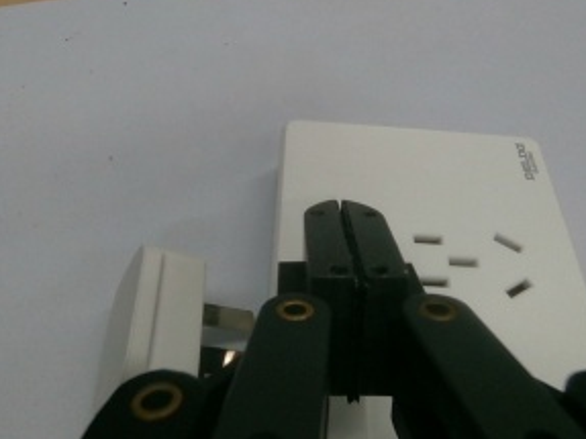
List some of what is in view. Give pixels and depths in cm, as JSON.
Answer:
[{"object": "white plug", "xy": [158, 309], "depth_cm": 10.0}, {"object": "power strip", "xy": [462, 197], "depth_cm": 13.2}]

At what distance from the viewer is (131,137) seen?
0.17 meters

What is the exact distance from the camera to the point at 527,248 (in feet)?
0.41

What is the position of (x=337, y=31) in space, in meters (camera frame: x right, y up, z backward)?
(0.021, 0.089, -0.209)

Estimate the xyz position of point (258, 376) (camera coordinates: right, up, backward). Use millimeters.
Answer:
(-4, -20, -57)

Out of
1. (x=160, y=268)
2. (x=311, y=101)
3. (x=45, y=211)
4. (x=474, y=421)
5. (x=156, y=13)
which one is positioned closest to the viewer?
(x=474, y=421)

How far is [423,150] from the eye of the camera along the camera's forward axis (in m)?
0.14

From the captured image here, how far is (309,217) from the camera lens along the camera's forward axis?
9.8 centimetres

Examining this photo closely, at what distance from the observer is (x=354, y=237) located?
3.52 inches

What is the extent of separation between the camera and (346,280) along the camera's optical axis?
7.8 centimetres

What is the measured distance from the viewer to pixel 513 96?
0.19 m

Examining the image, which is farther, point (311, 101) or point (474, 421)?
point (311, 101)

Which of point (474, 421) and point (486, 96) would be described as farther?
point (486, 96)

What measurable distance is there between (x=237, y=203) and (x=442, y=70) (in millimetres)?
115

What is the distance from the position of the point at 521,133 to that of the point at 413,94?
4.7 centimetres

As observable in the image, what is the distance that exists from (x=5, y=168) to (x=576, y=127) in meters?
0.23

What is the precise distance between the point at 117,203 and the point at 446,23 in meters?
0.18

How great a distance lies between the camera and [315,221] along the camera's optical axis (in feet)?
0.32
